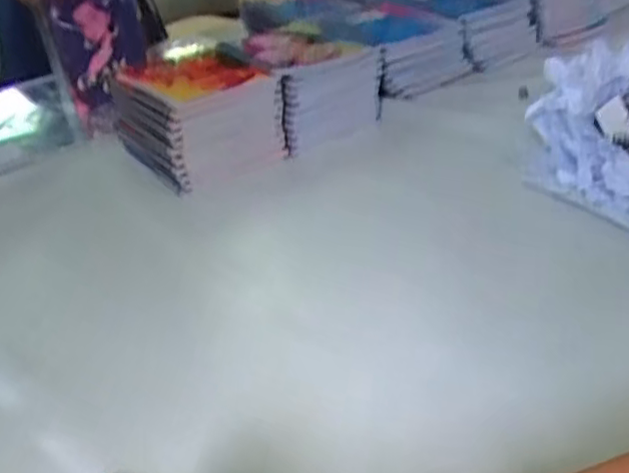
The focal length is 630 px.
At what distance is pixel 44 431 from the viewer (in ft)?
1.57

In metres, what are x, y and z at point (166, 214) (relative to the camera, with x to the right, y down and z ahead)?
(-0.181, -0.026, 0.770)

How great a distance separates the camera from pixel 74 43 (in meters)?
1.05

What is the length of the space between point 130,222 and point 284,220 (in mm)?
183

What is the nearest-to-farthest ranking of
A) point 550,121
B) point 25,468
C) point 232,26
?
point 25,468 < point 550,121 < point 232,26

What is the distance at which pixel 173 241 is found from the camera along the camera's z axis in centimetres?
76.5

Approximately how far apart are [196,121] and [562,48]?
0.71m

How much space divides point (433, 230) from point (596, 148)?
185 millimetres

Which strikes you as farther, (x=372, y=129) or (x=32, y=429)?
(x=372, y=129)

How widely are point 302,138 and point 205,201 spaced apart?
16.3 cm

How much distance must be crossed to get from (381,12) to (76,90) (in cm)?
55.6

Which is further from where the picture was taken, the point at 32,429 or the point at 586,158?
the point at 586,158

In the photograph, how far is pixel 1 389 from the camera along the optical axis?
1.719 ft

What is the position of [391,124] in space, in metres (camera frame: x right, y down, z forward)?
(0.111, -0.162, 0.909)

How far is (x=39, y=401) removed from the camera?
0.51 m

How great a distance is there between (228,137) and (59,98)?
19.04 inches

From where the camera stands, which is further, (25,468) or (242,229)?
(242,229)

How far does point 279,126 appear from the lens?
83.3cm

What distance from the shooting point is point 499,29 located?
102.8 cm

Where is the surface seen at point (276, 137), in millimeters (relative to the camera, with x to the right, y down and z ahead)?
(-50, -132, 839)

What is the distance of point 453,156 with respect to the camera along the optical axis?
80.6 cm

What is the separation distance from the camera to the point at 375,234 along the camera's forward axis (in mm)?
725

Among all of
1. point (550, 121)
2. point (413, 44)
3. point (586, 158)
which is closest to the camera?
point (586, 158)
